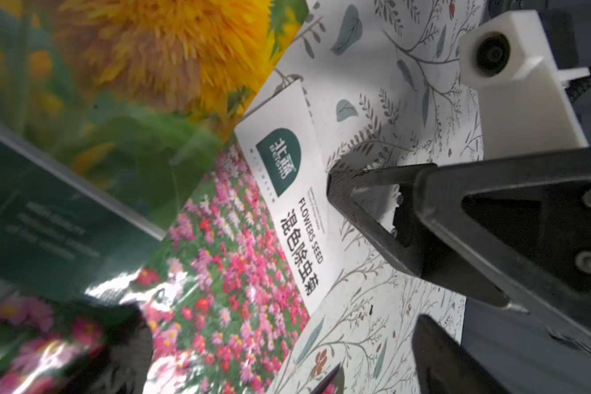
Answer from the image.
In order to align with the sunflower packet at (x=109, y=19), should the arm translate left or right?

Left

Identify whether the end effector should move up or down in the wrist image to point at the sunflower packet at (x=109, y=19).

Up

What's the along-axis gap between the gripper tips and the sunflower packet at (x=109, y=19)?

Around 23 millimeters

